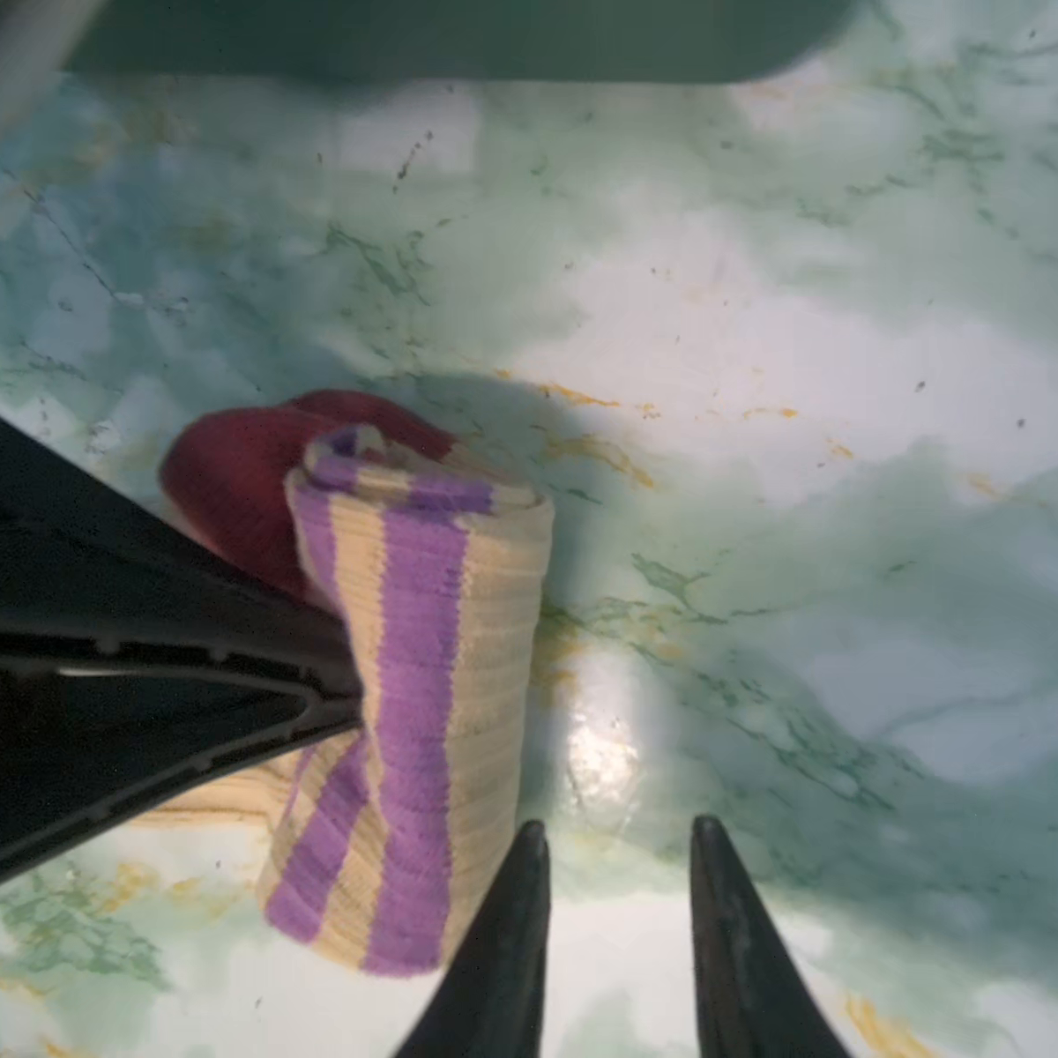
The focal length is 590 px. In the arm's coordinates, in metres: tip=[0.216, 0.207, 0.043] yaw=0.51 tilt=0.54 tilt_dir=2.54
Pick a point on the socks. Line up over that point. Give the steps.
Socks: pixel (426, 640)
Spot straight below the gripper: (645, 770)
Gap right in the image ≈ -0.030 m
Gap up in the image ≈ 0.030 m
Image right, in the arm's axes = (cos(yaw), sin(yaw)) = (cos(0.51), sin(0.51)) = (0.873, 0.488)
Image up, in the arm's axes = (-sin(yaw), cos(yaw)) = (-0.488, 0.873)
Move = gap right × image right + gap up × image up = -0.030 × (0.873, 0.488) + 0.030 × (-0.488, 0.873) = (-0.041, 0.012) m
Target = tip + move = (0.216, 0.207) + (-0.041, 0.012) = (0.175, 0.219) m
Length of the move = √((-0.041)² + 0.012²) = 0.043 m
Already lined up (within 0.02 m)? 0.043 ≥ 0.02, so no
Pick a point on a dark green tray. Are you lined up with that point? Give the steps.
Dark green tray: pixel (454, 37)
Spot straight below the gripper: (645, 770)
Gap right in the image ≈ -0.042 m
Gap up in the image ≈ 0.151 m
Image right, in the arm's axes = (cos(yaw), sin(yaw)) = (cos(0.51), sin(0.51)) = (0.873, 0.488)
Image up, in the arm's axes = (-sin(yaw), cos(yaw)) = (-0.488, 0.873)
Move = gap right × image right + gap up × image up = -0.042 × (0.873, 0.488) + 0.151 × (-0.488, 0.873) = (-0.110, 0.111) m
Target = tip + move = (0.216, 0.207) + (-0.110, 0.111) = (0.106, 0.318) m
Length of the move = √((-0.110)² + 0.111²) = 0.156 m
Lined up (within 0.02 m)? 0.156 ≥ 0.02, so no
